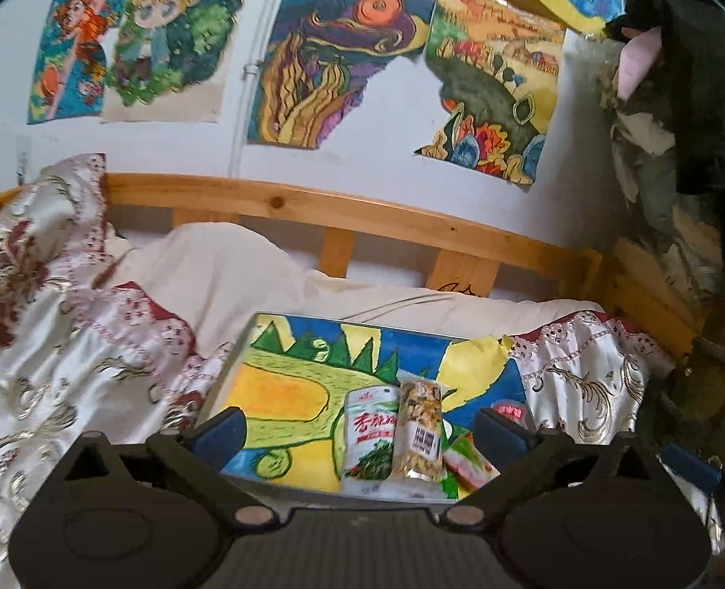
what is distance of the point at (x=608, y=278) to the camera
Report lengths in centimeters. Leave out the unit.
60.1
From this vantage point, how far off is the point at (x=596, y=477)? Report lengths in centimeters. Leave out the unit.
6.1
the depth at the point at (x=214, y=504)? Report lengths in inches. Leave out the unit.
2.3
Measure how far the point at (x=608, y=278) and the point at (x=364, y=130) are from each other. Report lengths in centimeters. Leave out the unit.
54.5
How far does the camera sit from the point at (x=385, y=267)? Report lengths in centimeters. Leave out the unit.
62.1
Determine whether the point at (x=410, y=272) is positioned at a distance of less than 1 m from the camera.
yes
